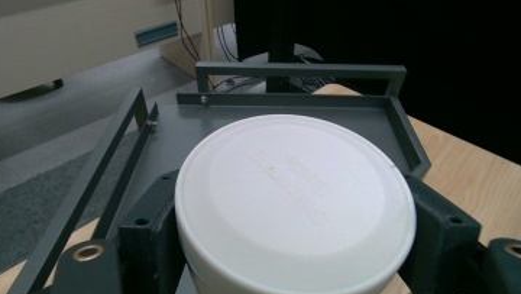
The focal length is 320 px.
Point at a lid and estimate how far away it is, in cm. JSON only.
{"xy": [295, 216], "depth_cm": 6.8}
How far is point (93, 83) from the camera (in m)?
1.99
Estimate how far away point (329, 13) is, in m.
1.32
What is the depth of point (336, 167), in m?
0.08
